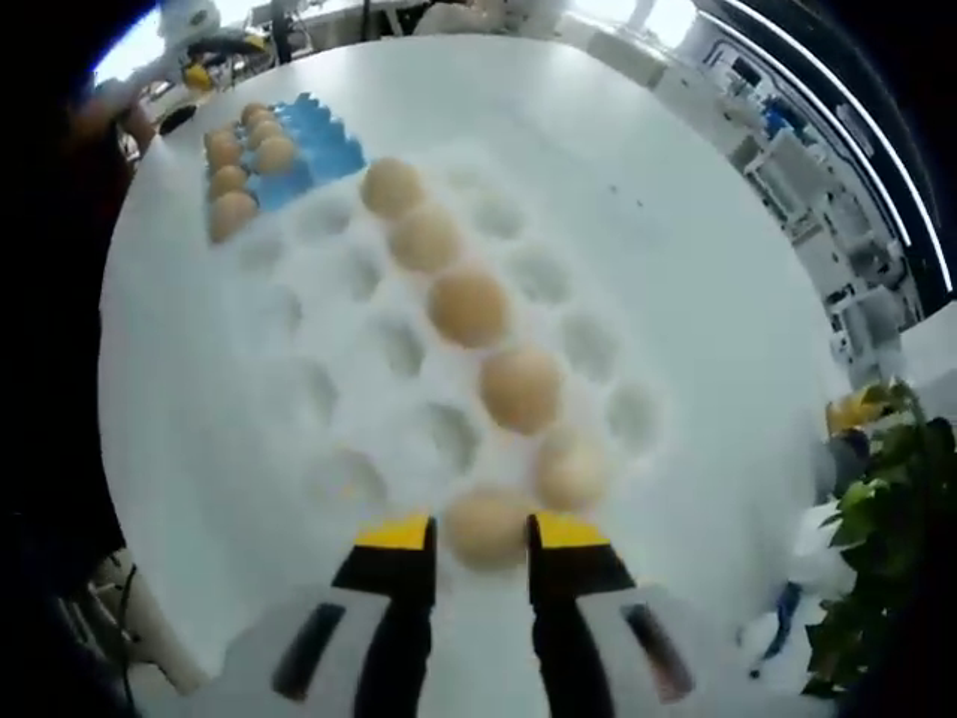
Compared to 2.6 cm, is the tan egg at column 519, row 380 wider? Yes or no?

yes

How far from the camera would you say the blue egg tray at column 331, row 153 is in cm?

~20 cm

